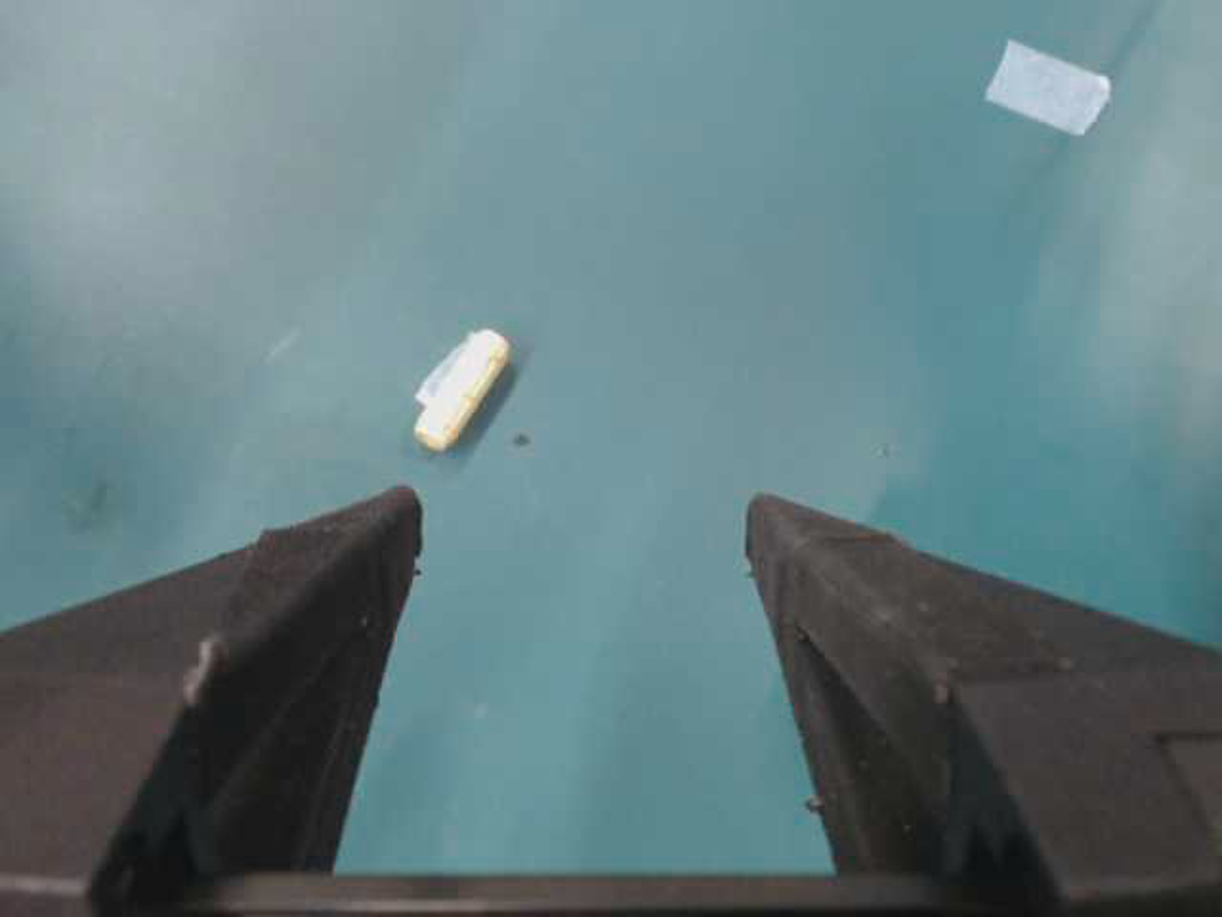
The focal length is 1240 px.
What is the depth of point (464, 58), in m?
0.271
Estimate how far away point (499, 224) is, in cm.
26.0
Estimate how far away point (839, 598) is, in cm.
11.5
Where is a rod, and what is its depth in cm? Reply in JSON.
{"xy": [463, 392], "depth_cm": 24.0}
